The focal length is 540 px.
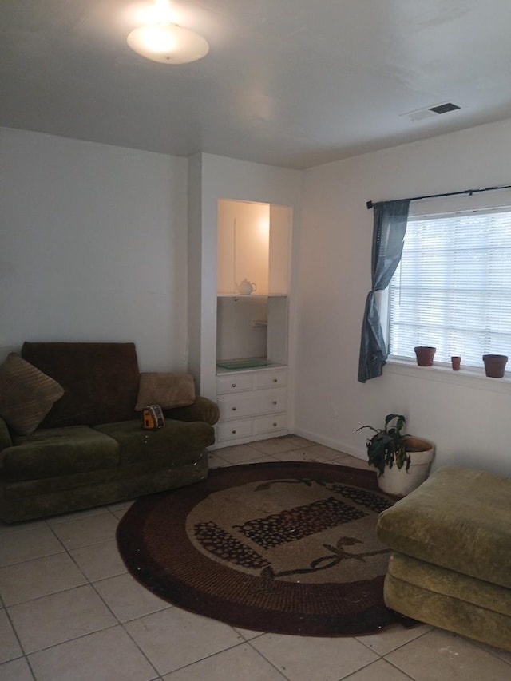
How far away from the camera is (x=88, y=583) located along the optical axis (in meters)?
2.61

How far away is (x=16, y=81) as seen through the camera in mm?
2850

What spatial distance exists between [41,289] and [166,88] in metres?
1.83

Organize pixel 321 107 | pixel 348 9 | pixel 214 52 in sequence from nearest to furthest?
pixel 348 9
pixel 214 52
pixel 321 107

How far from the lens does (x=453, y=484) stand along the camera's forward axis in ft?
9.12

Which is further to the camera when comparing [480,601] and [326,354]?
[326,354]

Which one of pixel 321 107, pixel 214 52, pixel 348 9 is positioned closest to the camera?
pixel 348 9

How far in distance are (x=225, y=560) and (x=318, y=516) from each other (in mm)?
777

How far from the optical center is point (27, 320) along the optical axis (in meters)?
3.93

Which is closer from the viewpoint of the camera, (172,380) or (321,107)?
(321,107)

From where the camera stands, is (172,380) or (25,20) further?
(172,380)

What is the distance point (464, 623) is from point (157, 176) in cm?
374

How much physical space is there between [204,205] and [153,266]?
659mm

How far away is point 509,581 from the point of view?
208 centimetres

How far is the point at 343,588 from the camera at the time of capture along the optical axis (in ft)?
8.51

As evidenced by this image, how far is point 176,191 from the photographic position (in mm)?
4543

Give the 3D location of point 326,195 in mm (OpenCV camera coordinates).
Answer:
(620, -1254, 4660)

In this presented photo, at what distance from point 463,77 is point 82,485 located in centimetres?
312

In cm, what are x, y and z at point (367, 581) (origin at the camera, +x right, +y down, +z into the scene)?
(55, 119, 266)

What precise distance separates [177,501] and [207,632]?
1.33m

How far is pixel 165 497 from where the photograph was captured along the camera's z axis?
360 centimetres

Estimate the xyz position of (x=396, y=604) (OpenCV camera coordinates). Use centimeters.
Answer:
(62, 117, 238)

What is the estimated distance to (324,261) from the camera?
471 cm
